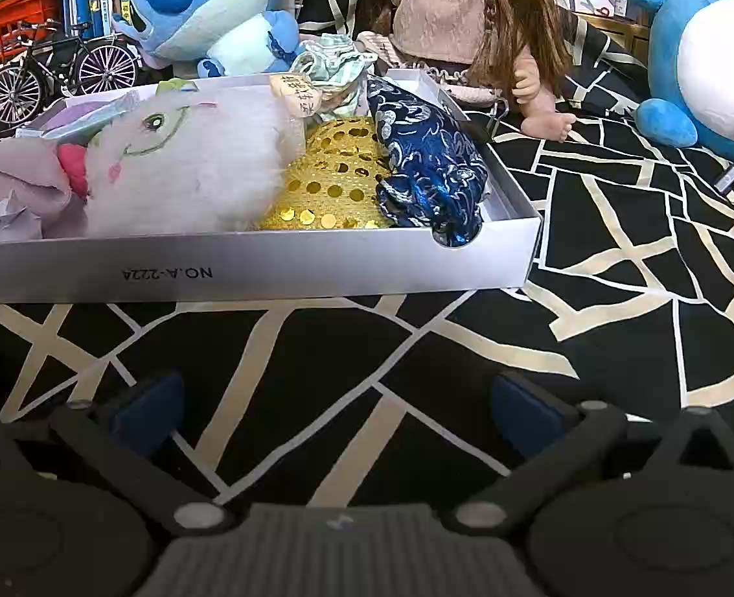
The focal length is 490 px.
i need the depth for the point at 546,344
Answer in centimetres. -> 18cm.
From the camera's point of view, which is nearer: the point at 240,296 or the point at 575,249? -> The point at 240,296.
What distance is the point at 474,398 from the camera at, in centimetres? -> 16cm.
Camera-to-point at 148,35 range, in centimetres? -> 34cm.
What's the range from the camera to the point at 210,48, in centimetres? -> 35cm.
Compute the depth of the point at 48,74 in camera coordinates. Answer in centimetres. -> 38cm.
